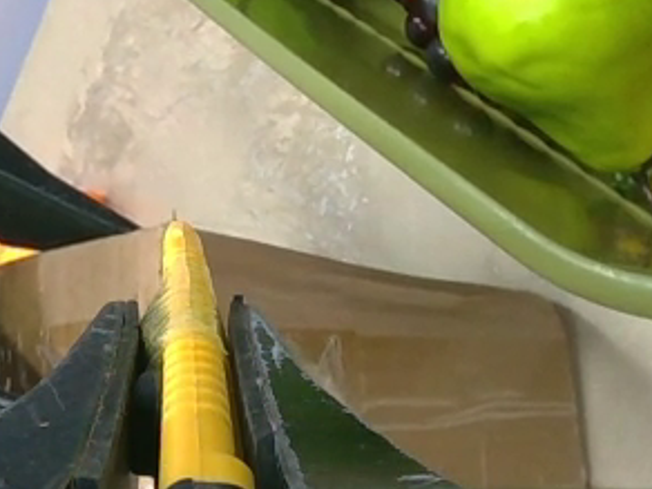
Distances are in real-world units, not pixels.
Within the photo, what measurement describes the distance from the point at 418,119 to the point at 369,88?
1.9cm

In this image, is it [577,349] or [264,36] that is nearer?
[264,36]

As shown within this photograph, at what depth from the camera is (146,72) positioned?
1.965 ft

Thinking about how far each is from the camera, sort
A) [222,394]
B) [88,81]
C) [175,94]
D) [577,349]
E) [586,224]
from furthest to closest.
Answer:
1. [88,81]
2. [175,94]
3. [577,349]
4. [586,224]
5. [222,394]

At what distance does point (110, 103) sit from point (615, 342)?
0.394 metres

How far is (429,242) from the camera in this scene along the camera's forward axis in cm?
43.4

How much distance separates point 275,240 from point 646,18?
0.272 m

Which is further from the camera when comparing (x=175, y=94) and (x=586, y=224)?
(x=175, y=94)

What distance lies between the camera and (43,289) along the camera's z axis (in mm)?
254

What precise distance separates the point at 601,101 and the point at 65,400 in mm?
218

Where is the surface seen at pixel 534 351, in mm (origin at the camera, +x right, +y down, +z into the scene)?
(79, 41, 357)

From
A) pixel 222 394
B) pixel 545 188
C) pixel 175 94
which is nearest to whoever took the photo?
pixel 222 394

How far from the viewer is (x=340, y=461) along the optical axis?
87 millimetres

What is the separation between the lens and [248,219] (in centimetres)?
51.5

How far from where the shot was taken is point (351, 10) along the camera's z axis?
0.412m

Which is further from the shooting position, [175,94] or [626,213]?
[175,94]

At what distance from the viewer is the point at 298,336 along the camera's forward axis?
0.881ft

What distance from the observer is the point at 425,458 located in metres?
0.300

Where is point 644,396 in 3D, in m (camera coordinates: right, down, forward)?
(0.121, 0.058, 0.362)

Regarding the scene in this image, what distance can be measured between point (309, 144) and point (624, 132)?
22.9 centimetres

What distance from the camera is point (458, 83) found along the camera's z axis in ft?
1.166

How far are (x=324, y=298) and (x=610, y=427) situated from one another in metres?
0.153

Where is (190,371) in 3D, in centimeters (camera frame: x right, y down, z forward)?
(-1.7, 1.6, 10.8)
